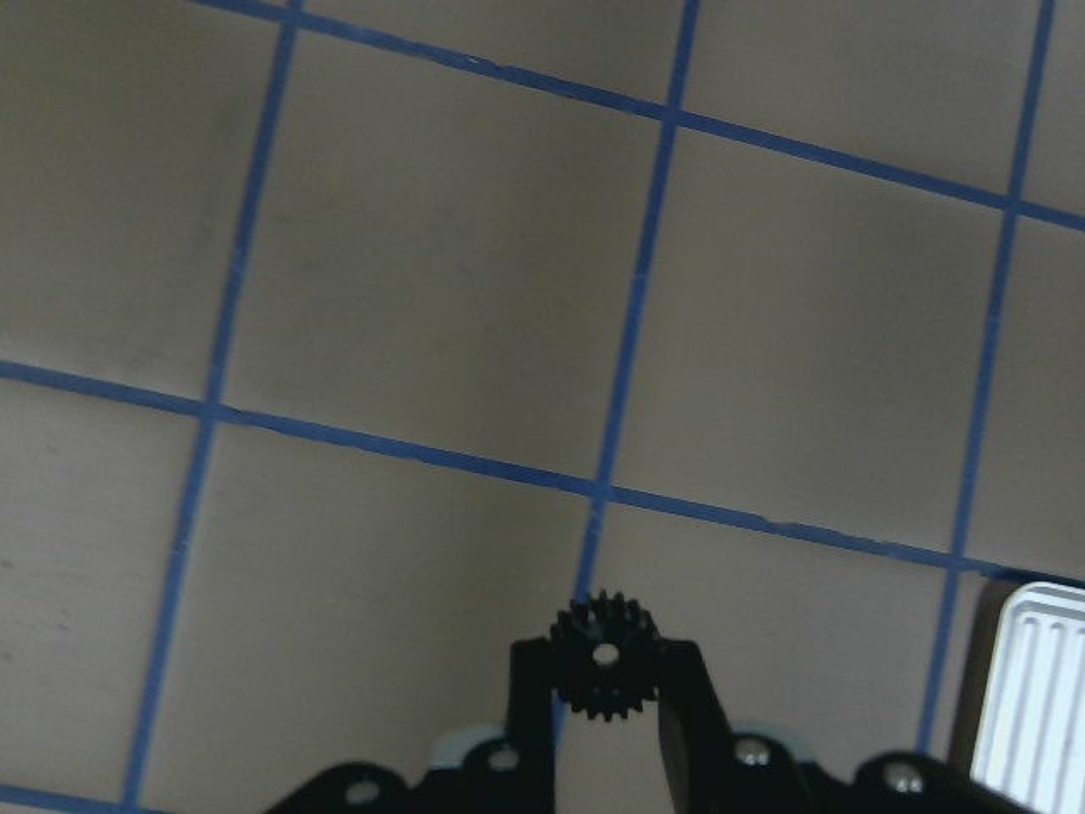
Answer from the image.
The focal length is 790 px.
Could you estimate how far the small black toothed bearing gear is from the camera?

14.9 centimetres.

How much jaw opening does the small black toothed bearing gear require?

2.0 centimetres.

